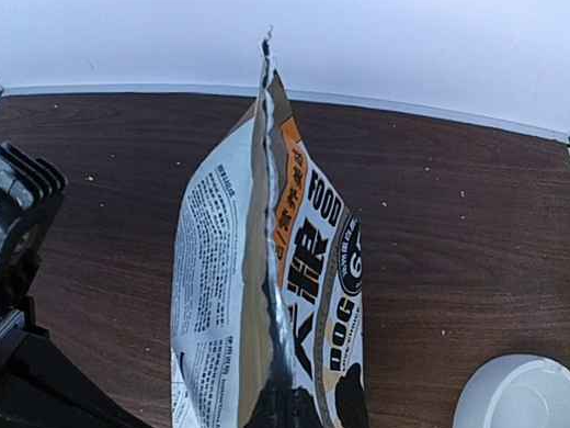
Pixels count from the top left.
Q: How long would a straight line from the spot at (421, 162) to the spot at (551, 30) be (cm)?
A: That's roughly 27.3 centimetres.
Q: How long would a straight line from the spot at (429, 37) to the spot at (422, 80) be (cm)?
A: That's roughly 7.7 centimetres.
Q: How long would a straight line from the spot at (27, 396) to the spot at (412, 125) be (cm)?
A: That's roughly 54.1 centimetres.
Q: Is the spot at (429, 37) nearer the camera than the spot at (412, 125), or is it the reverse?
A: The spot at (429, 37) sits closer.
